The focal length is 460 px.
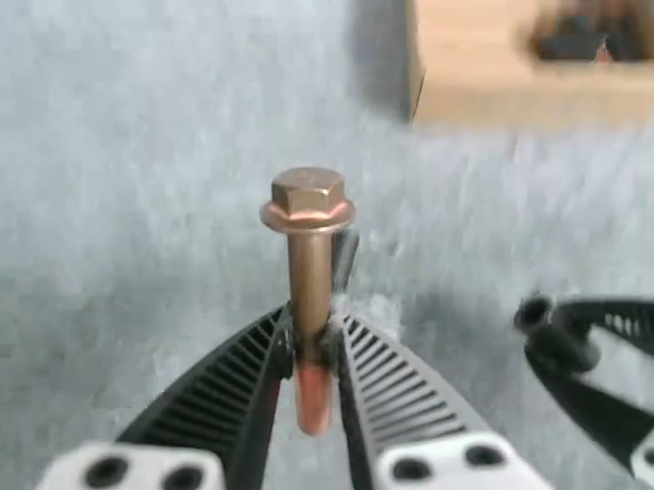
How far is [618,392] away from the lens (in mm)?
236

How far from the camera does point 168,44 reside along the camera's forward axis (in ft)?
1.03

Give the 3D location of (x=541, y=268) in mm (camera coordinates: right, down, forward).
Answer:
(119, 14, 257)

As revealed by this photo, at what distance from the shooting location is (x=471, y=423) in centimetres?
8.1

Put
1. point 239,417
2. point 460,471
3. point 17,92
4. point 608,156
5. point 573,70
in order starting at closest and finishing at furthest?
point 460,471 < point 239,417 < point 573,70 < point 608,156 < point 17,92

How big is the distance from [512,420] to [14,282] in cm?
28.8

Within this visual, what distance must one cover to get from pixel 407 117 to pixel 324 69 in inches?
2.51

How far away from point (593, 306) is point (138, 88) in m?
0.29

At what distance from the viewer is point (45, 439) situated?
0.24 metres

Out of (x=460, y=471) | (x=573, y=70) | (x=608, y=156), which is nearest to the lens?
(x=460, y=471)

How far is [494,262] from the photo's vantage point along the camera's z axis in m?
0.26

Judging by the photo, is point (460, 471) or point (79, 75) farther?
point (79, 75)

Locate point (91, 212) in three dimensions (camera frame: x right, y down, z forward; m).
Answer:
(-0.143, -0.019, 0.282)

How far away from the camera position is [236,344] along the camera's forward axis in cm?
11.1

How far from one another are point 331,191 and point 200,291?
18.6cm

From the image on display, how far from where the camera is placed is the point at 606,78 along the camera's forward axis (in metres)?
0.25

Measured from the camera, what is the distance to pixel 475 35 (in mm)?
300

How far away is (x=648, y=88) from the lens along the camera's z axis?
254 mm

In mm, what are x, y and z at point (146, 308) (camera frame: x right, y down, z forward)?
(-102, 37, 262)

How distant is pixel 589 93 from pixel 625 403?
0.574ft

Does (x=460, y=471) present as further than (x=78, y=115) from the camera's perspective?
No

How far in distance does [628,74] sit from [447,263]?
0.452 ft
